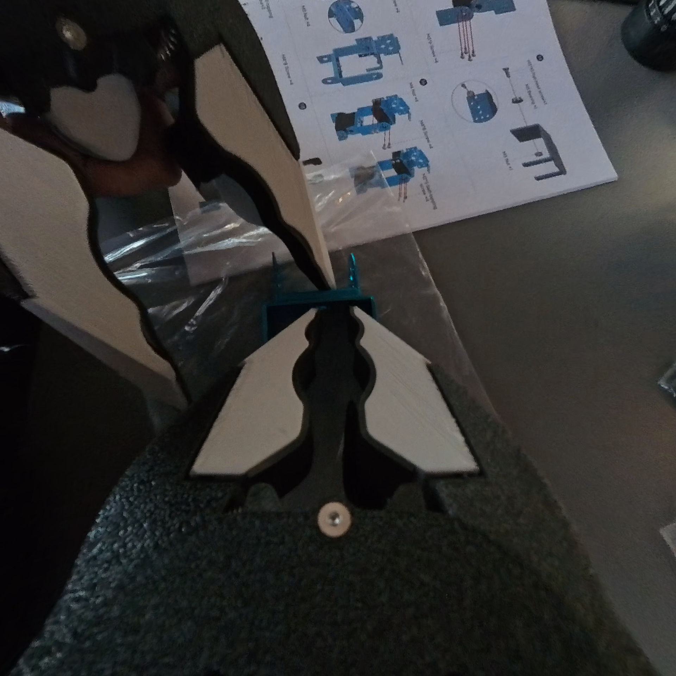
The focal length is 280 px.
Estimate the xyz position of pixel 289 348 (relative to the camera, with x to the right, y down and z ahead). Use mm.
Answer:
(-18, 4, 103)

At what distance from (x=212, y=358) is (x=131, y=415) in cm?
5.0

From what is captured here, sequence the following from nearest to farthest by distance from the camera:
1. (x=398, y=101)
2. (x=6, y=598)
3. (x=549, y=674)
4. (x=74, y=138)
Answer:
1. (x=549, y=674)
2. (x=74, y=138)
3. (x=6, y=598)
4. (x=398, y=101)

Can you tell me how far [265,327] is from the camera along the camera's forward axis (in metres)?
0.141

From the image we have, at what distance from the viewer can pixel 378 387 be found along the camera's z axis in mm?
86

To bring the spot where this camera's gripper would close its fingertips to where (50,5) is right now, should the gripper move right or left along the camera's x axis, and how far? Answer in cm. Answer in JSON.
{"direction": "left", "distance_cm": 6.8}

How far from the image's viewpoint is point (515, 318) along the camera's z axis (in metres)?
0.173

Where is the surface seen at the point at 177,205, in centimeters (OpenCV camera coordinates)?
(-9.6, -7.9, 17.0)

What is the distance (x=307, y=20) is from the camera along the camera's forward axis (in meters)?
0.194

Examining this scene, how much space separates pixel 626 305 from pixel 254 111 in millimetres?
234

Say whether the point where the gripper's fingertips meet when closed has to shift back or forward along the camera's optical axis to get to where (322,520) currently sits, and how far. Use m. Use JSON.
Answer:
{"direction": "back", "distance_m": 0.100}

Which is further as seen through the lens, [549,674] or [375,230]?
[375,230]

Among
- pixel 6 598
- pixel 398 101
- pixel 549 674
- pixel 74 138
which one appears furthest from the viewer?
pixel 398 101

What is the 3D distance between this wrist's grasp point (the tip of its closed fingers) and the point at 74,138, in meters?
0.117

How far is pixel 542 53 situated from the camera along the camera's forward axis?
20.4cm

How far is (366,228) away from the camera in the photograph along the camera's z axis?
0.176 meters

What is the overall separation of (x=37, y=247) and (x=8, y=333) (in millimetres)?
114

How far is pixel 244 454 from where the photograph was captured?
0.067 metres

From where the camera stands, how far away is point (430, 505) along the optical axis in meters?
0.062

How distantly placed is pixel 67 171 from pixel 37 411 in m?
0.137

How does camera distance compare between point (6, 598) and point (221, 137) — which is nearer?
point (221, 137)

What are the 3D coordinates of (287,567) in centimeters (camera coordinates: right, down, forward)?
(-0.8, 3.7, 4.6)

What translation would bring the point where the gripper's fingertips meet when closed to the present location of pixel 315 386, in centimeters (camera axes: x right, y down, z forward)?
(-1.2, 4.2, 0.7)

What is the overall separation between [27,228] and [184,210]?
106 millimetres

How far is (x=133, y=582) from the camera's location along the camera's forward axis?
44 millimetres

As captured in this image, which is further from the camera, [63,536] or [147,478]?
[63,536]

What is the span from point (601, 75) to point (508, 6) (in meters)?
0.084
